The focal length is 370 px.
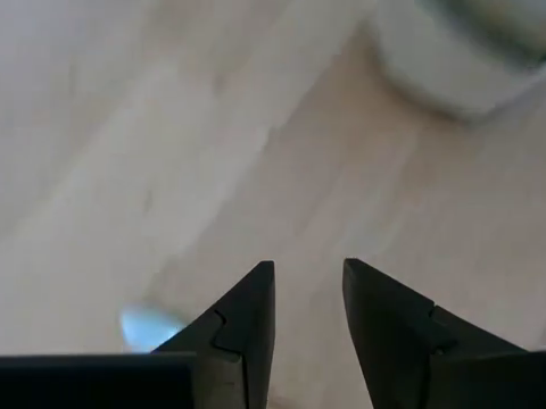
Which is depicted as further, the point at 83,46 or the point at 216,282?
the point at 83,46

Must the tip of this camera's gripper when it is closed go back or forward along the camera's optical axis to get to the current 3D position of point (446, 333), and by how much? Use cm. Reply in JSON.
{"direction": "back", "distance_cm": 4.7}

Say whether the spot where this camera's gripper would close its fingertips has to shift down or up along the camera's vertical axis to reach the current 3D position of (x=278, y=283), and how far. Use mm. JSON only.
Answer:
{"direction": "down", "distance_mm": 25}

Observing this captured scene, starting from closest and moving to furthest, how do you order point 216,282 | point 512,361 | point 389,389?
point 512,361, point 389,389, point 216,282

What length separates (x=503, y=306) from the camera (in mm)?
207

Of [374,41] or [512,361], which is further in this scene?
[374,41]

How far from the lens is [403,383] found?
67 mm

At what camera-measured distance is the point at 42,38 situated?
0.246m

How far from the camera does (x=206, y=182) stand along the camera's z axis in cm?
22.4

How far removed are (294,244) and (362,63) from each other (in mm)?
126

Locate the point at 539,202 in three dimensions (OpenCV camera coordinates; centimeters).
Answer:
(15.9, -0.1, 21.8)

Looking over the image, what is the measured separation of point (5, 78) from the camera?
0.241 m

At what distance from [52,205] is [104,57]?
0.102m

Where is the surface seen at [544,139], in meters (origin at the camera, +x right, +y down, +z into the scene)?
(0.167, -0.040, 0.226)

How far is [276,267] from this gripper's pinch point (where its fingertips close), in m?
0.105

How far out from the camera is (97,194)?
8.80 inches

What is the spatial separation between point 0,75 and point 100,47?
0.224 feet

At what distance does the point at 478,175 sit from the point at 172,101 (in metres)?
0.195

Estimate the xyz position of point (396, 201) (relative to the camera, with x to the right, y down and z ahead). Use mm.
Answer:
(73, -2, 220)

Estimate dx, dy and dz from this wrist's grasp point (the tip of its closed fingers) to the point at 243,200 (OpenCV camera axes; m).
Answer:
(-0.027, -0.023, 0.112)

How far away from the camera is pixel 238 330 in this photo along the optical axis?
6.5 cm

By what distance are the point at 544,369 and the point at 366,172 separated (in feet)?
0.634

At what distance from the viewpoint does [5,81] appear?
240 millimetres

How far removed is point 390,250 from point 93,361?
19.9cm

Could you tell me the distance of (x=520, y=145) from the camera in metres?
0.225

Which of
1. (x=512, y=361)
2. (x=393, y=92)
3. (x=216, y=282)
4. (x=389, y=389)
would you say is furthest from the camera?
(x=393, y=92)

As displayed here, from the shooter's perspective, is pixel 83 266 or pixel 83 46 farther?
pixel 83 46
